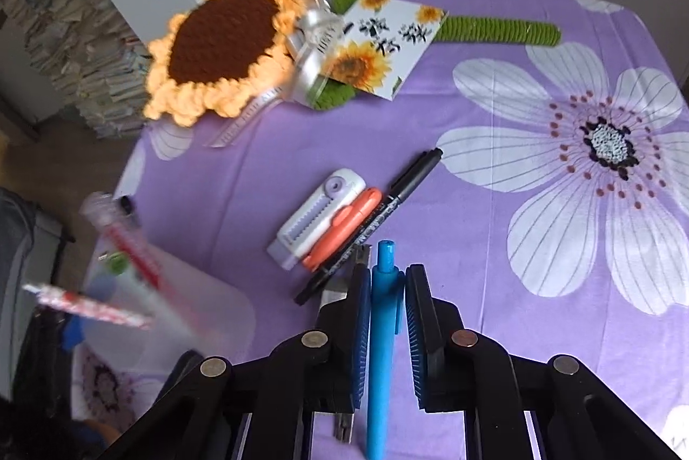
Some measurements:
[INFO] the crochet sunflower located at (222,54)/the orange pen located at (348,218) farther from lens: crochet sunflower
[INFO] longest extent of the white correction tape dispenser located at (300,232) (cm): 7.9
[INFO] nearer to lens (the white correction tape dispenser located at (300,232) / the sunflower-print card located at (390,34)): white correction tape dispenser
